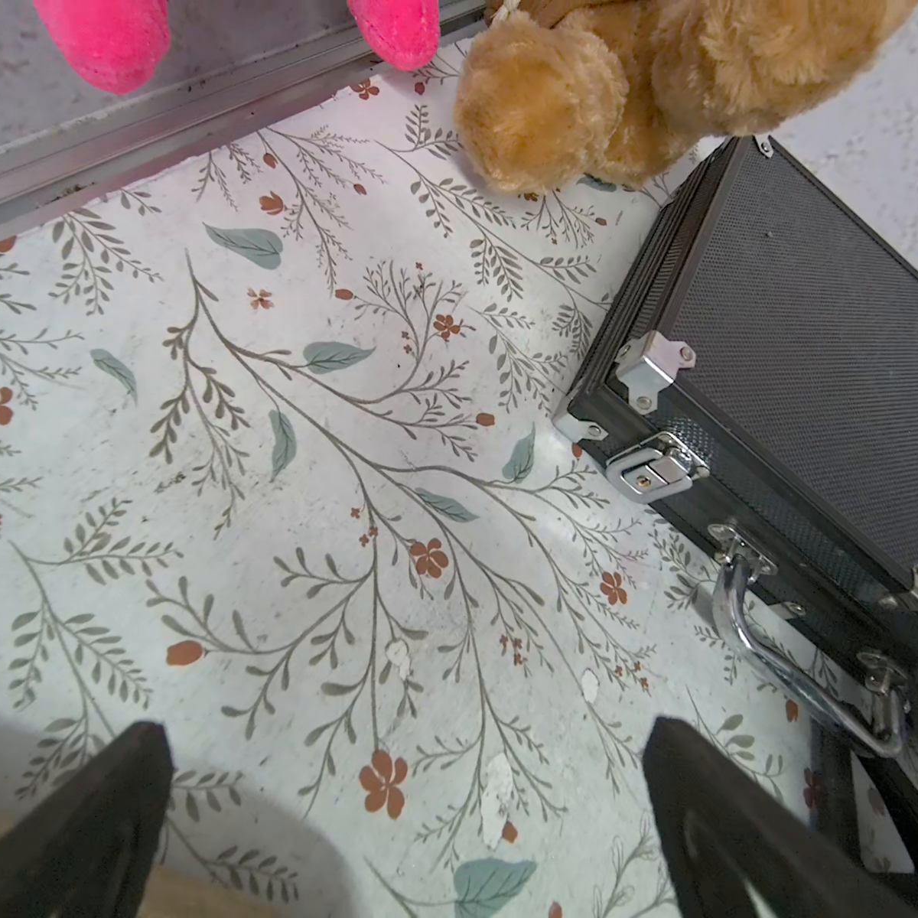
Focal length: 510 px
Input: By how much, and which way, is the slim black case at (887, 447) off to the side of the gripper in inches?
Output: 8.1 right
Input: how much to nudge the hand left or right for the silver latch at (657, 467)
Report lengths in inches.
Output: 3.9 right
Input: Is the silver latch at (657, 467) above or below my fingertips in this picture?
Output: above
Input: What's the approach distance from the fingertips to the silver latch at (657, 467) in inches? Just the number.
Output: 5.0
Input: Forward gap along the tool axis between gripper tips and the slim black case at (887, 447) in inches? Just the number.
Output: 5.6
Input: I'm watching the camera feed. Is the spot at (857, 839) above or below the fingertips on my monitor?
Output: below
